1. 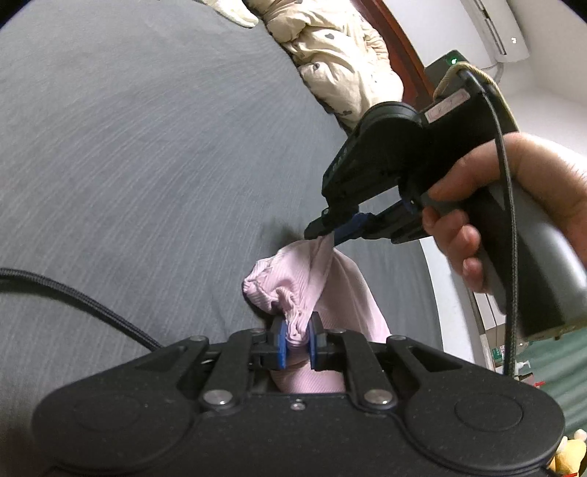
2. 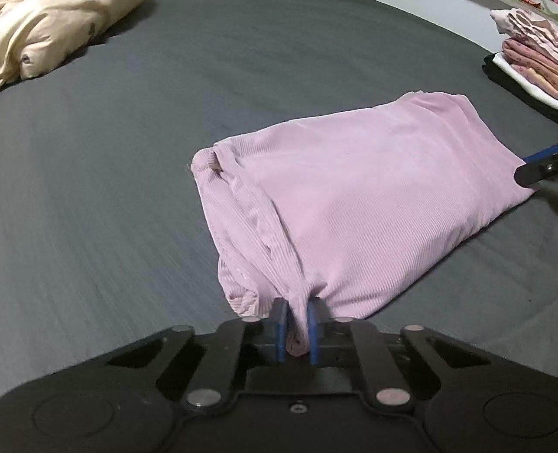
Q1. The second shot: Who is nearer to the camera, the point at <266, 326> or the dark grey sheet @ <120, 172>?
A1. the point at <266, 326>

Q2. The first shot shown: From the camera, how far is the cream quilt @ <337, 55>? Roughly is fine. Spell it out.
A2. five hundred five millimetres

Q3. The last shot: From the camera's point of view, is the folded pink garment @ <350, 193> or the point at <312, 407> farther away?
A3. the folded pink garment @ <350, 193>

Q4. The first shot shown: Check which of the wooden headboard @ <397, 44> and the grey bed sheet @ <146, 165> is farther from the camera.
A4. the wooden headboard

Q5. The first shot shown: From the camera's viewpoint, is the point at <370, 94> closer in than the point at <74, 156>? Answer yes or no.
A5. no

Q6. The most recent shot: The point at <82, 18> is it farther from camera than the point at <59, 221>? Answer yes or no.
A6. yes

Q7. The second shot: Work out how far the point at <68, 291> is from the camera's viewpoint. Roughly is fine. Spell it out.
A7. one hundred seventy-seven millimetres

